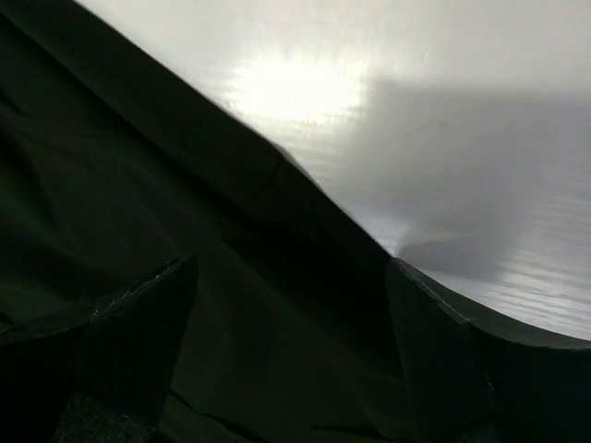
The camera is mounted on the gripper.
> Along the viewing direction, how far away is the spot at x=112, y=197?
About 197 millimetres from the camera.
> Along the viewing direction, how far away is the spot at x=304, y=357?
About 190 millimetres from the camera.
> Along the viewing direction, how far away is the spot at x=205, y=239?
About 180 millimetres from the camera.
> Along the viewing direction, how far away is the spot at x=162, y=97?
About 166 millimetres from the camera.
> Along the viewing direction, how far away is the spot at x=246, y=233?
About 174 millimetres from the camera.
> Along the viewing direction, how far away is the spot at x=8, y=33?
About 179 millimetres from the camera.
